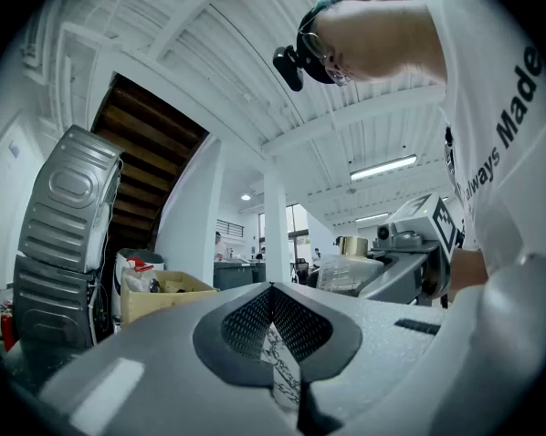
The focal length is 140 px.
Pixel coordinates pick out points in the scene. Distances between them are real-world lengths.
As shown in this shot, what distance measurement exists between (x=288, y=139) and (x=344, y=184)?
198.7cm

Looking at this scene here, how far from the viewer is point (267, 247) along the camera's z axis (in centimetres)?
175.7

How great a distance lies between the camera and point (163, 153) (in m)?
1.373

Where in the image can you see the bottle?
(345, 270)

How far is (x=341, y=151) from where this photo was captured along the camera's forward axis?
2.006m

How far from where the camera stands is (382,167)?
5.573ft

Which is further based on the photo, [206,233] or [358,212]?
[358,212]

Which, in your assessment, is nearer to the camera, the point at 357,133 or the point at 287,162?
the point at 357,133

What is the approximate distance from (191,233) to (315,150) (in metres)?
2.046

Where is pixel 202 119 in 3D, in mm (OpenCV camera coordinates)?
(-735, -1026, 1158)

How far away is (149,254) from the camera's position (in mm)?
1187

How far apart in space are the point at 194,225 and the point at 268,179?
127.6 cm

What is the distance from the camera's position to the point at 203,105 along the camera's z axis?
103.1 cm

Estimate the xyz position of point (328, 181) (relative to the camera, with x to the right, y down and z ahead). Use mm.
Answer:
(1182, -795, 2779)

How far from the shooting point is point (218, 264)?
1253 mm

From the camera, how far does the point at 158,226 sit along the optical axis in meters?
2.178

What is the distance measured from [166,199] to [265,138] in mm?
1687

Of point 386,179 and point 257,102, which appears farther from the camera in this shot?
point 386,179
